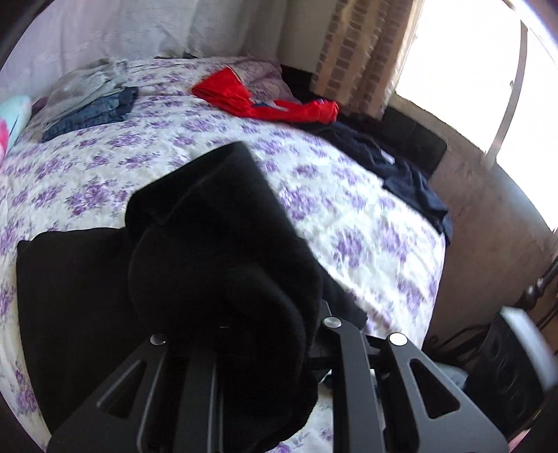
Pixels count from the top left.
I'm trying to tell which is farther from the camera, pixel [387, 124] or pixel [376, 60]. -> pixel [387, 124]
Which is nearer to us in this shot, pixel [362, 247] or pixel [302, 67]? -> pixel [362, 247]
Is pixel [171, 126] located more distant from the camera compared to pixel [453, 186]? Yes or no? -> no
